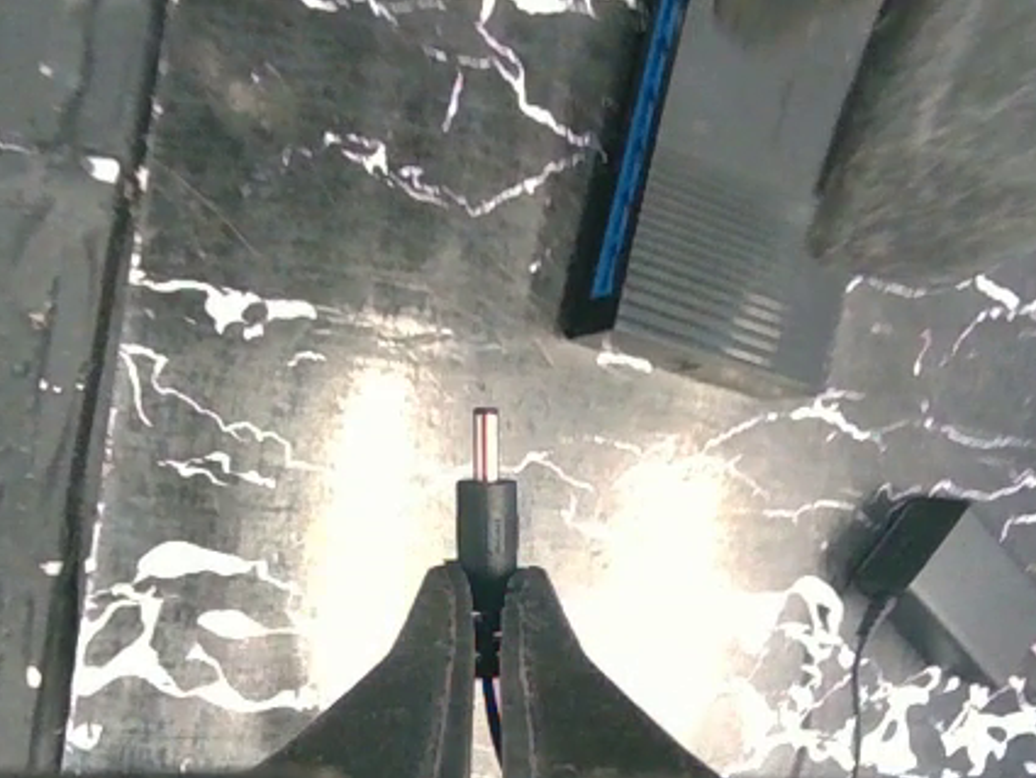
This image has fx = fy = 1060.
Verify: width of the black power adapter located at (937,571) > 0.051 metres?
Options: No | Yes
No
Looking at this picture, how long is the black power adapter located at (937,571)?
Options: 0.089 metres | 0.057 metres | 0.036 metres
0.057 metres
